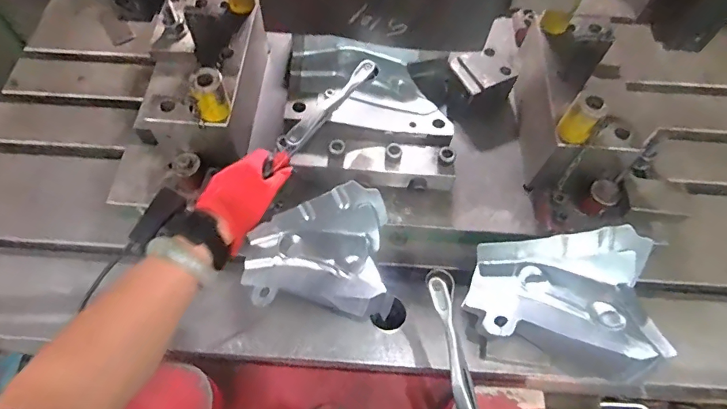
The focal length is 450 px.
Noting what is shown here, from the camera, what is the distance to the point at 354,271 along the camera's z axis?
0.557 metres

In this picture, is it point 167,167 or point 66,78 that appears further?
point 66,78

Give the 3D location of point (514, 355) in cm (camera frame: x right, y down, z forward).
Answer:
(18.9, 19.1, 57.0)

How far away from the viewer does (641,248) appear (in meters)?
0.556

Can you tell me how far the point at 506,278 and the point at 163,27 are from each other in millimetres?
662

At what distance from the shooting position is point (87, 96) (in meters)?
0.742

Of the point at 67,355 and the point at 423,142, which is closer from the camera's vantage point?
the point at 67,355

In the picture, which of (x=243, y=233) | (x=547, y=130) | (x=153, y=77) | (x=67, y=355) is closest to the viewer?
(x=67, y=355)

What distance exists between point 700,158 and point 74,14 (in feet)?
3.841

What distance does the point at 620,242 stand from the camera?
0.553m

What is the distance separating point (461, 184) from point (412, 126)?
11.8 centimetres

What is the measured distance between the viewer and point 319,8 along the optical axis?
0.449 metres

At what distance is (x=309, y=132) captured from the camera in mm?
535

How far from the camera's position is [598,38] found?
2.178 feet

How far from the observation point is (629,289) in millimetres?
572

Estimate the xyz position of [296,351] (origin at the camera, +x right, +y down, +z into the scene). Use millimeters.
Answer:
(-90, 197, 590)

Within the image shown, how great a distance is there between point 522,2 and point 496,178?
0.280 m

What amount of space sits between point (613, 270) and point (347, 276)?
0.330 m

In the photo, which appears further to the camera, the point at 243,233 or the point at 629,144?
the point at 629,144

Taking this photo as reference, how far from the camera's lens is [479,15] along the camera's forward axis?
1.484ft

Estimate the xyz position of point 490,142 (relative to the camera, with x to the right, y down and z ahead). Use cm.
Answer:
(19.7, -9.6, 71.3)

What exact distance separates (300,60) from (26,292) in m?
0.507

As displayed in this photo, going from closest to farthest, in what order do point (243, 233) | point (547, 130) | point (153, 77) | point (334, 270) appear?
point (243, 233)
point (334, 270)
point (547, 130)
point (153, 77)
